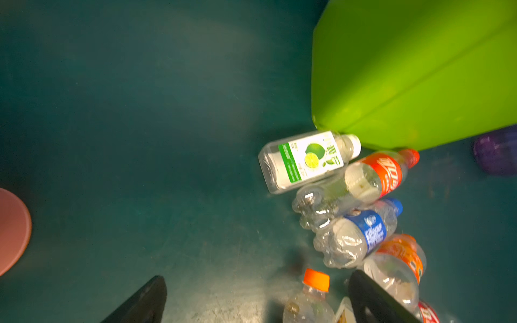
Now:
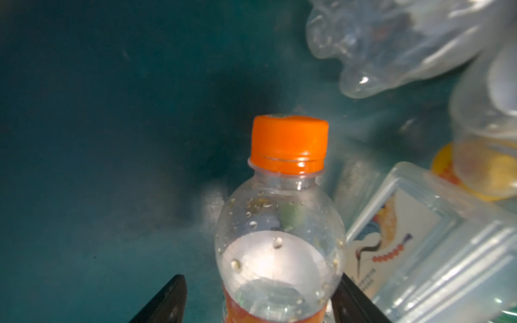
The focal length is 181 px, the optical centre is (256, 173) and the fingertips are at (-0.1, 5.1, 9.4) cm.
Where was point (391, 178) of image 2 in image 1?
[342, 304]
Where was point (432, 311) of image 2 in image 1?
out of view
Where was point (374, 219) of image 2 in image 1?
[338, 321]
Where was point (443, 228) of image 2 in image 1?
out of view
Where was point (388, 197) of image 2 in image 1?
[342, 312]
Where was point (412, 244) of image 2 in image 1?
out of view
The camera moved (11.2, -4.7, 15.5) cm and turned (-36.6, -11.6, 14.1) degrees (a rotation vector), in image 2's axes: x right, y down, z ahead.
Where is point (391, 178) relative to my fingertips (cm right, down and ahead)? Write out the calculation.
Match in image 1: (342, 304)
Lens distortion: small, but non-square pixels can throw off triangulation
Depth ≈ 11.1 cm
Right of the camera = (x − centre x) × depth / focal length = (391 − 256) × 11.1 / 181 = 8.3 cm
Down from the camera = (y − centre y) × depth / focal length = (178 − 173) × 11.1 / 181 = 0.3 cm
From the fingertips = (right, down, depth) − fingertips = (8.3, 0.3, 11.1) − (-0.1, 5.1, 9.4) = (8.4, -4.8, 1.7) cm
Between the fingers? no
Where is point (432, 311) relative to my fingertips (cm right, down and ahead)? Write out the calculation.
Match in image 1: out of view, so can't triangulate
Depth ≈ 9.2 cm
Right of the camera ≈ 9.0 cm
Down from the camera ≈ 6.5 cm
From the fingertips = (right, down, depth) − fingertips = (9.0, 6.5, 9.2) − (-0.1, 5.1, 9.4) = (9.1, 1.4, -0.2) cm
Between the fingers? no
